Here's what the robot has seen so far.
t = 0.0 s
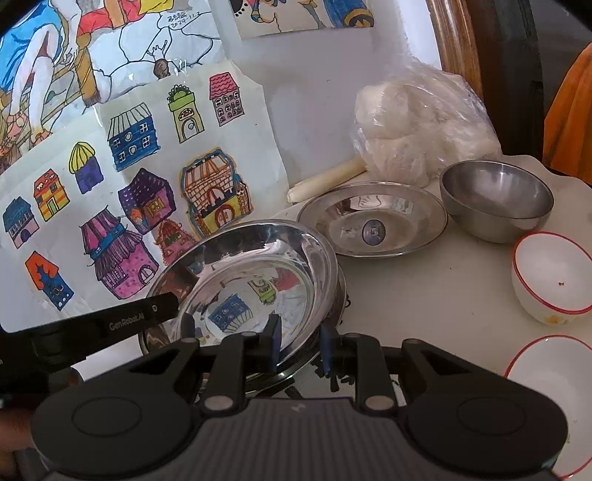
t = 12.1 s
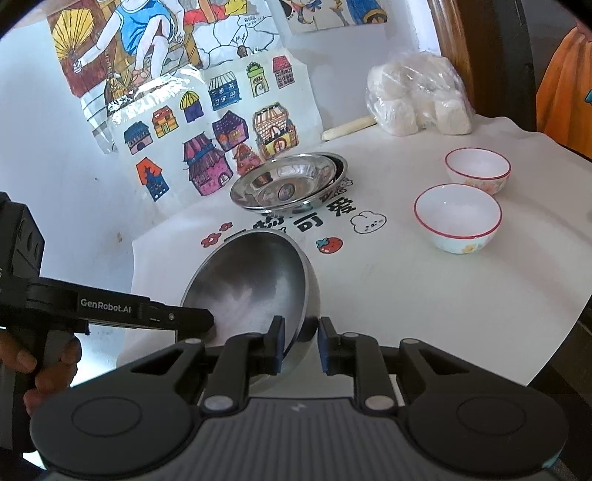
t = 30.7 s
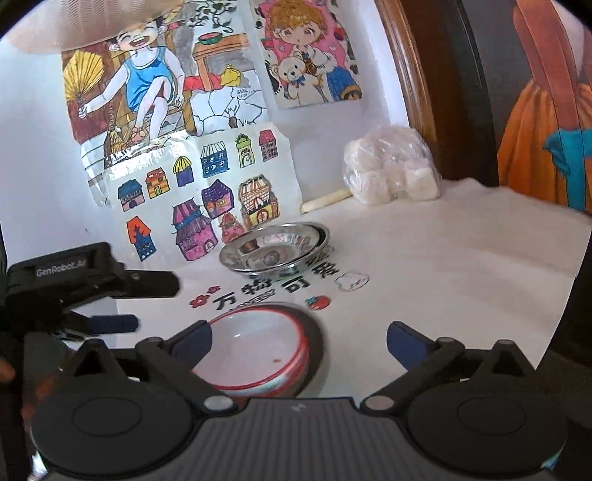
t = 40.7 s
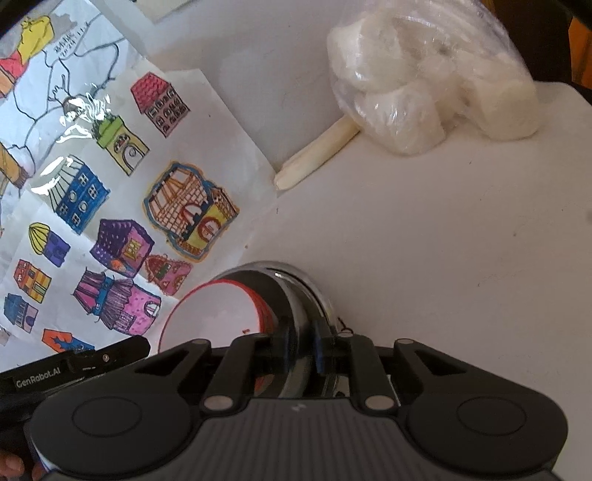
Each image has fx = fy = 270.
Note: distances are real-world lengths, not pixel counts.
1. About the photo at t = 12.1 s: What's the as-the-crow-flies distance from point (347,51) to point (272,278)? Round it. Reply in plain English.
Somewhere around 53 centimetres.
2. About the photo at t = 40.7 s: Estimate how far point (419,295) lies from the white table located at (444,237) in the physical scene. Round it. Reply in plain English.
It comes to 5 centimetres.
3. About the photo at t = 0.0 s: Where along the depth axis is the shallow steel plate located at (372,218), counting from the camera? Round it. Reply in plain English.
Estimated at 31 centimetres.
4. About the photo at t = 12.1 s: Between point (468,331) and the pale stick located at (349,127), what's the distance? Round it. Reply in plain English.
~47 centimetres
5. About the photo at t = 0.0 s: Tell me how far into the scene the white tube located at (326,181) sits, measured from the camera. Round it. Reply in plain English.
I'd estimate 37 centimetres.
